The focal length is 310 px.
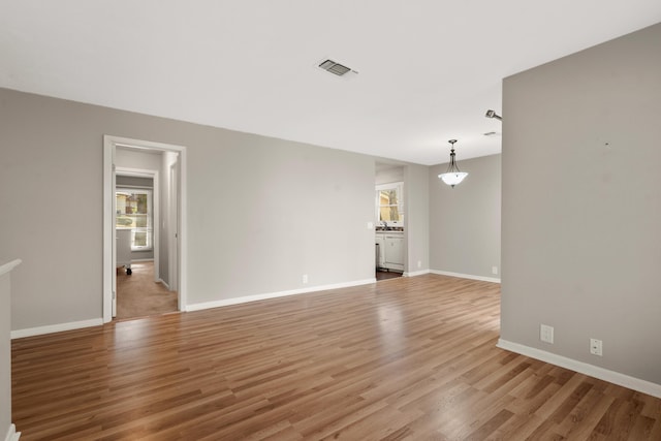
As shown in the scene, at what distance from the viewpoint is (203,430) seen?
1811 millimetres

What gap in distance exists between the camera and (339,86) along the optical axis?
324 cm

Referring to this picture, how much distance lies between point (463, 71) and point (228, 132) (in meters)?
3.28

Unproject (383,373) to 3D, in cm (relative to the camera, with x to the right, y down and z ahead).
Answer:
(43, 123, 252)

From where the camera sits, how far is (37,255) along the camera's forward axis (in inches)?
134

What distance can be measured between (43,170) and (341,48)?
11.4 ft

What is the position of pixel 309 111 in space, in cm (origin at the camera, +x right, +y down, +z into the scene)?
(-27, -137, 394)

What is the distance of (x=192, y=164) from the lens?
438cm

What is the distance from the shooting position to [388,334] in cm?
343

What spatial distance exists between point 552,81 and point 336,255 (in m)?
4.12

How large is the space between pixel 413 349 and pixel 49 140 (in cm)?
447

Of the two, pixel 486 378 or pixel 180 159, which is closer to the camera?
pixel 486 378

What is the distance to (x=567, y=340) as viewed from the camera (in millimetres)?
2613

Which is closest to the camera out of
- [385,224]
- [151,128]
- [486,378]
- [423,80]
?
[486,378]

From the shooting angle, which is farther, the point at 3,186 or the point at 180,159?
the point at 180,159

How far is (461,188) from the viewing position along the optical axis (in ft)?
23.2

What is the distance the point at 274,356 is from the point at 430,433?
1516 millimetres

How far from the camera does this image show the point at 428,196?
302 inches

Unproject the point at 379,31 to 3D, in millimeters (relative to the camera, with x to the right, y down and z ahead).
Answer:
(360, -1389, 2309)

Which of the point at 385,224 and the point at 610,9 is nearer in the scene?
the point at 610,9

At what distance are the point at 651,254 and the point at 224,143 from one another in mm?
4748

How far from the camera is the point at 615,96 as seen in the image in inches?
94.1

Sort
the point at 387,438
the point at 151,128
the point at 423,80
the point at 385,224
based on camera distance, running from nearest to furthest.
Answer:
the point at 387,438 < the point at 423,80 < the point at 151,128 < the point at 385,224
